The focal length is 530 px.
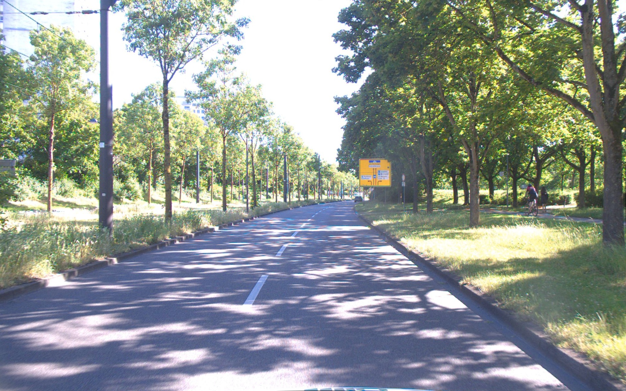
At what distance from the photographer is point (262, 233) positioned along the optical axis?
20.3 m

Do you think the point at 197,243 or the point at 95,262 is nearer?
the point at 95,262

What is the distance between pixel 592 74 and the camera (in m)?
12.6

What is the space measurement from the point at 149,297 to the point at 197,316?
1.53 m

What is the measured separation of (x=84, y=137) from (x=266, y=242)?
41.2 meters

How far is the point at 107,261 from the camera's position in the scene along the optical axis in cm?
1061

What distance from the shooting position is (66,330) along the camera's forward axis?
19.1 ft

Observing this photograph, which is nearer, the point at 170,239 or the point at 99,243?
the point at 99,243

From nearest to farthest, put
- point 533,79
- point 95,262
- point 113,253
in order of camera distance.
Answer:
1. point 95,262
2. point 113,253
3. point 533,79

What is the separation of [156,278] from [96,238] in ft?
7.97

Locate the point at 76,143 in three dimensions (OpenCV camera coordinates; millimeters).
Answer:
(-23481, -4560, 51191)

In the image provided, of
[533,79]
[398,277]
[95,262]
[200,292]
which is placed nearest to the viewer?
[200,292]

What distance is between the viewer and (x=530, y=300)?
21.7ft

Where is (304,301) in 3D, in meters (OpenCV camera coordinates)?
(-0.19, 1.48, 7.46)

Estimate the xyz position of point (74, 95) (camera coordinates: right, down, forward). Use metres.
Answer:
(-13.34, -5.03, 28.76)

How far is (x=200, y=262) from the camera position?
454 inches

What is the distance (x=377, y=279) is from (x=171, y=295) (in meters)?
3.67

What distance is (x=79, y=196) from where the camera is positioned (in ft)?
177

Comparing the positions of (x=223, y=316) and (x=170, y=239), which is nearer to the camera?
(x=223, y=316)

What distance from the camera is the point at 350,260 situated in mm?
12219

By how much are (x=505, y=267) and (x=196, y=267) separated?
6.03 meters

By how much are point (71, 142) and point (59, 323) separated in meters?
49.9

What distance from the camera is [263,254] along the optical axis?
13.1 meters
